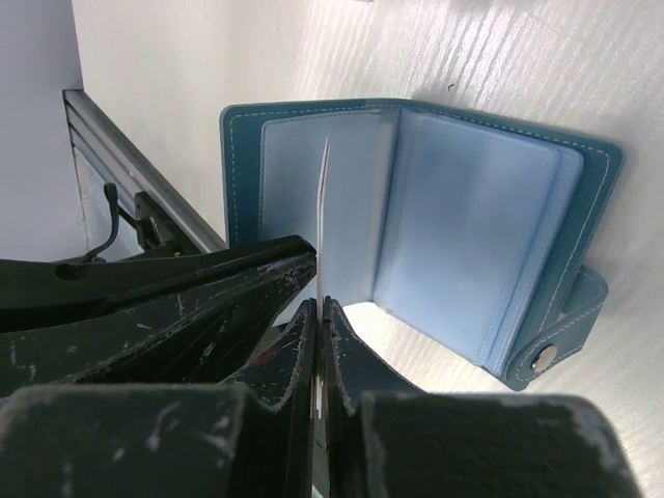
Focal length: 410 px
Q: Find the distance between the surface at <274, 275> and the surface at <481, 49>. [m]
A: 0.108
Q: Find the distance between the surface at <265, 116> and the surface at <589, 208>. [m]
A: 0.110
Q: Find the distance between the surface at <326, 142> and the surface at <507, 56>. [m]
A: 0.068
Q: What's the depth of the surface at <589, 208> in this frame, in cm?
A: 12.8
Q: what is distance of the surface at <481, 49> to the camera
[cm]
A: 14.1
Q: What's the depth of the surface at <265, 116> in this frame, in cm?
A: 13.9
